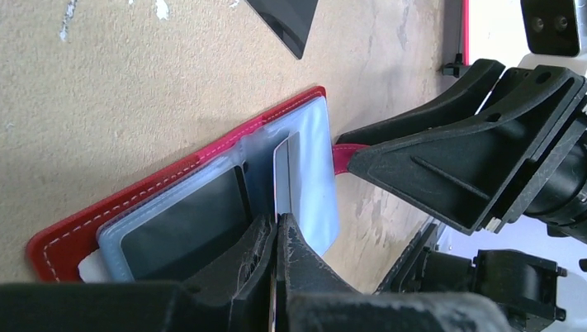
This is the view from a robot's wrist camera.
<question>Depth reading at the spot at pixel (394,254)? Give it in inches.</question>
<answer>Around 15.7 inches.</answer>
<question>In terms of distance to the camera, which is greater: the spot at pixel (402,206) or the spot at pixel (417,177)?</question>
<answer>The more distant is the spot at pixel (402,206).</answer>
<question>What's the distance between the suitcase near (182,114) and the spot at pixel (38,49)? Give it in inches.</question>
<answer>This image doesn't seem to have a suitcase in it.</answer>
<question>At which pixel can you see a dark card, and how far away, in inches?</question>
<answer>(187,225), 5.1 inches</answer>
